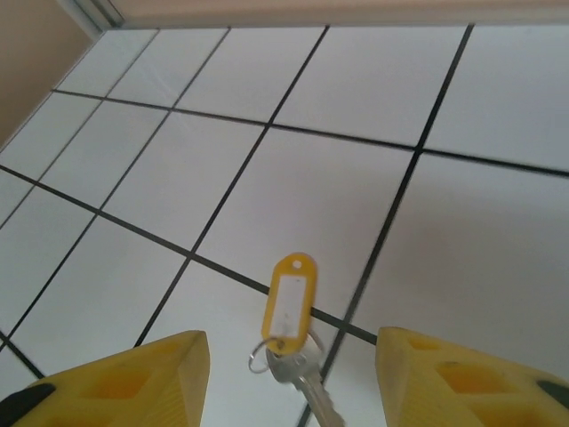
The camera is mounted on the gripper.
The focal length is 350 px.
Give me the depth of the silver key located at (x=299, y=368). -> Approximately 15 cm
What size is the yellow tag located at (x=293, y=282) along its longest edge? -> Approximately 5 cm
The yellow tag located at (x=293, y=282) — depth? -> Approximately 17 cm
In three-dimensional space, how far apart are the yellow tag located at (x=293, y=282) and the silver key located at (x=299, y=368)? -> Approximately 4 cm
